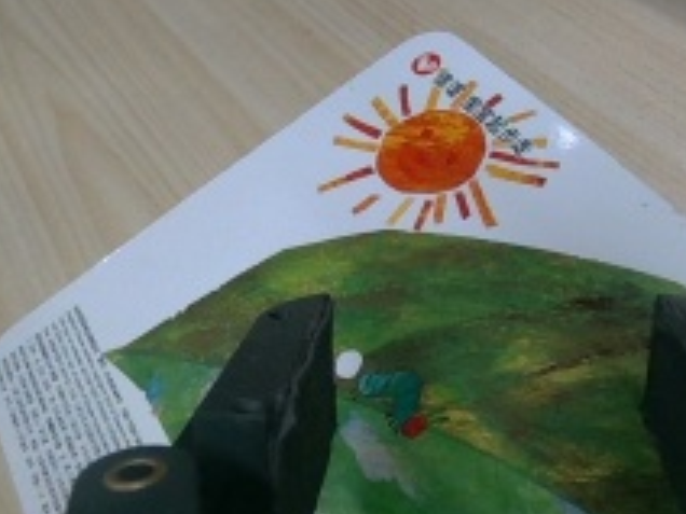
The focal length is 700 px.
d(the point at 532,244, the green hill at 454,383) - 3 cm
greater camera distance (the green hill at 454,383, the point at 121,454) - The green hill at 454,383
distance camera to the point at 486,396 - 12 cm
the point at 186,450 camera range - 7 cm
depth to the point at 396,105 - 17 cm
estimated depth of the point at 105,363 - 16 cm
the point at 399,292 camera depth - 14 cm
